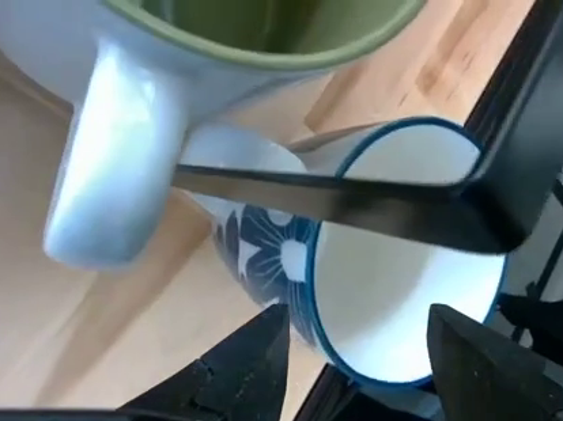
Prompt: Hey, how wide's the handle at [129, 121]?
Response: 0.017 m

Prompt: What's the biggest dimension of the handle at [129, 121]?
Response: 0.037 m

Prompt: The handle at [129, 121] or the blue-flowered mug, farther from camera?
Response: The blue-flowered mug

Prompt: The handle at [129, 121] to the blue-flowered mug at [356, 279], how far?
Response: 0.084 m

